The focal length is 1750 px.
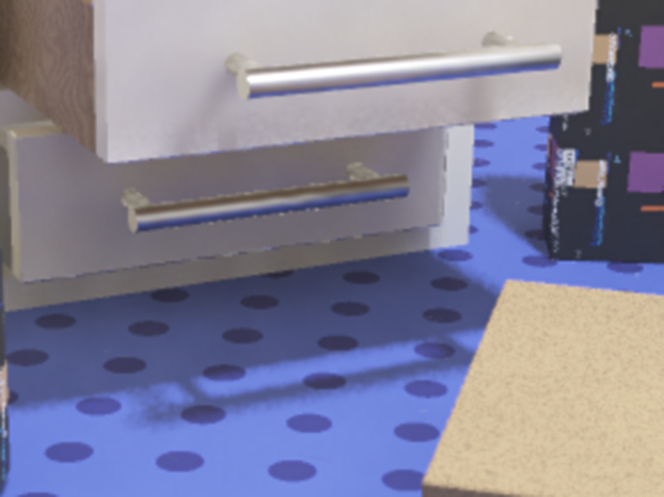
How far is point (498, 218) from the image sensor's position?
2.989ft

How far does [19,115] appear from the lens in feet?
2.440

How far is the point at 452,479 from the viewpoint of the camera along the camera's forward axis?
48.4 centimetres

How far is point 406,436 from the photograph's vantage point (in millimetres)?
658

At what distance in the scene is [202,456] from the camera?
637mm

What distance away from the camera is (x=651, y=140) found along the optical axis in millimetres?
829

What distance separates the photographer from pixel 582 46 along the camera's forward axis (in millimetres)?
714

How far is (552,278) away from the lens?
0.827 m

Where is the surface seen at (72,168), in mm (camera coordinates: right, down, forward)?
(-111, -34, 749)

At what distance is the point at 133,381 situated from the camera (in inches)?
27.55
